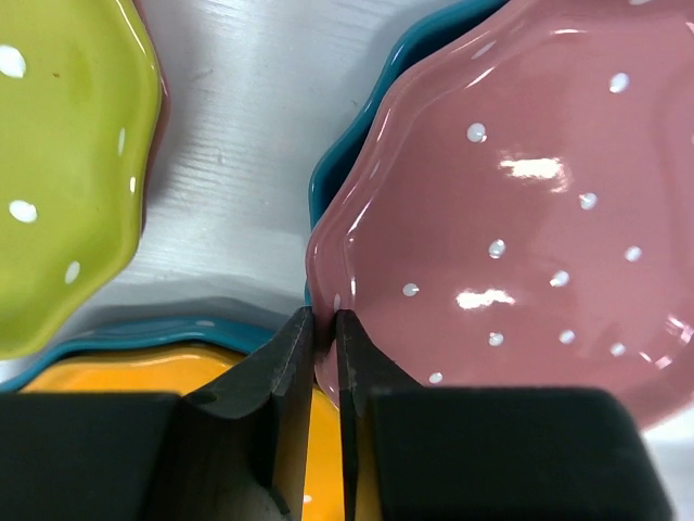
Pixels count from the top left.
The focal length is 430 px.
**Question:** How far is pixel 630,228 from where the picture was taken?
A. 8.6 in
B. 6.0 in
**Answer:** B

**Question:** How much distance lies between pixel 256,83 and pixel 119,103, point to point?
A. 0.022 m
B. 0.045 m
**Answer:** B

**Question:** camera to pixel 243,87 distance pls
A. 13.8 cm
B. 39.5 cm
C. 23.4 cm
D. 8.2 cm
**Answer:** A

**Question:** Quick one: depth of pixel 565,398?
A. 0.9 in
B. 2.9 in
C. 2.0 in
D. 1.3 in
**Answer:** D

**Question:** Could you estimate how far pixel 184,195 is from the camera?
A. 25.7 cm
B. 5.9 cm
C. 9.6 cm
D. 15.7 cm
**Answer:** D

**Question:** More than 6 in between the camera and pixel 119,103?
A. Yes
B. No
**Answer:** B

